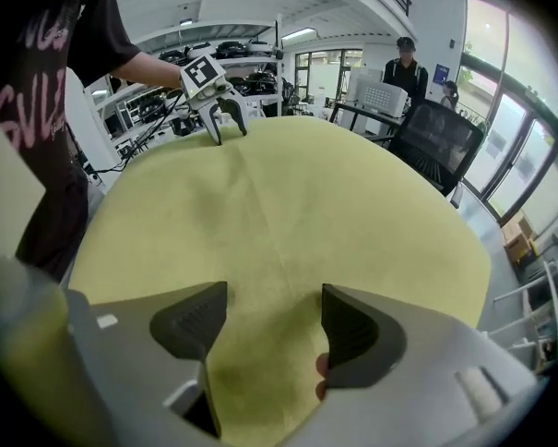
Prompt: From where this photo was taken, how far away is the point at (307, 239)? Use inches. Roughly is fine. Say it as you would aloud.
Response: six inches

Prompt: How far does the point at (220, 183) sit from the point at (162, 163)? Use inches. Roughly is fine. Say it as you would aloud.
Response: eight inches

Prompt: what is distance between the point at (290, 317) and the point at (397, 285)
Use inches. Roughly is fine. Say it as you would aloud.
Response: four inches

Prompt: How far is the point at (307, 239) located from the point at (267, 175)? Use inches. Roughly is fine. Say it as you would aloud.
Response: five inches

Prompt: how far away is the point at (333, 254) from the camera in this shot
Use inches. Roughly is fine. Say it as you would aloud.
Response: five inches

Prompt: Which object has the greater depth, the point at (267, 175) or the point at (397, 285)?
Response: the point at (267, 175)

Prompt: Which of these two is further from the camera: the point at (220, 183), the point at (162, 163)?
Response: the point at (162, 163)

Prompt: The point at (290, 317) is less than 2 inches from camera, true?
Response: nope

